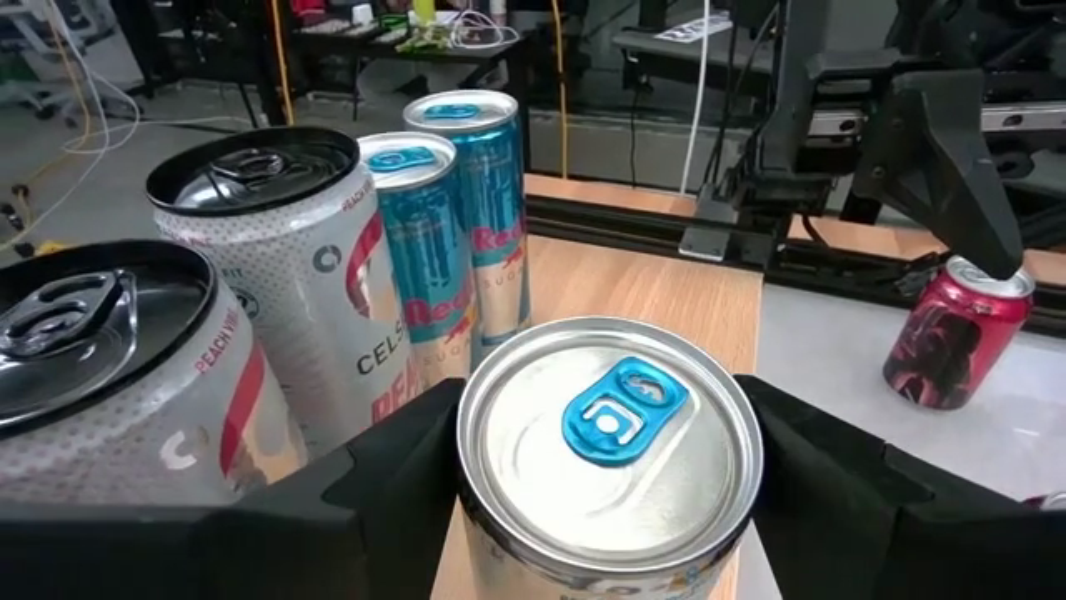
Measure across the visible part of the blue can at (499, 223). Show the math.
Actual size ≈ 12.2 cm
Edges: (454, 92), (531, 313)
Size in pixels = √((531 - 454)² + (313 - 92)²) = 234 px
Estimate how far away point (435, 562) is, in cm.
9.1
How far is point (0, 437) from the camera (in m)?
0.078
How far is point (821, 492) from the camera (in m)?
0.074
